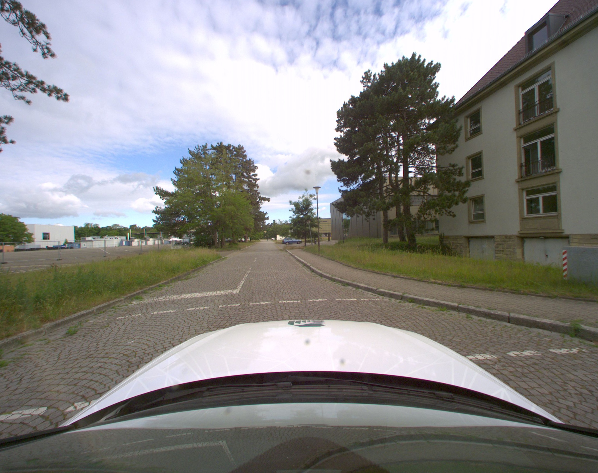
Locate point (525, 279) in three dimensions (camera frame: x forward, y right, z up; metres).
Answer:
(5.70, 5.66, -1.11)

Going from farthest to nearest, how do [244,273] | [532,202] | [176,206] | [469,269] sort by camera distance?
[176,206]
[532,202]
[244,273]
[469,269]

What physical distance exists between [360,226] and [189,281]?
3656cm

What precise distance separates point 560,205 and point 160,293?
2086cm

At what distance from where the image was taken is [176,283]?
9089 millimetres

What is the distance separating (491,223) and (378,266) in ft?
46.3

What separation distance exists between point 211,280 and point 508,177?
804 inches

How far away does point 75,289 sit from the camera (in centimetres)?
546

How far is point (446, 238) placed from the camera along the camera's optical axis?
2164cm

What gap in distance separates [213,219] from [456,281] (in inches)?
1142

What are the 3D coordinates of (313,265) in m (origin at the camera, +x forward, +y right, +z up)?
(11.57, 0.55, -1.54)

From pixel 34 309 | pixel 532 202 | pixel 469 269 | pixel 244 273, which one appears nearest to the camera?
pixel 34 309

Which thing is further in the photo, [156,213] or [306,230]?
[156,213]

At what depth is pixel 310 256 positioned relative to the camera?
674 inches

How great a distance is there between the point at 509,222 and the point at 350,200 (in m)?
11.5

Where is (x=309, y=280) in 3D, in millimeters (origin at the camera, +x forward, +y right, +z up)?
(8196, 239, -1653)

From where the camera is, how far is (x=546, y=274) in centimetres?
576

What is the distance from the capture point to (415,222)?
670 inches

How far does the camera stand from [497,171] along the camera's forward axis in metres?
16.6

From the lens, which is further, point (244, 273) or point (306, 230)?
point (306, 230)

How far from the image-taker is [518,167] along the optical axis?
15.2 m

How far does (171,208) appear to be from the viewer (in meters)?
35.1

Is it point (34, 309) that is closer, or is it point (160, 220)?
point (34, 309)
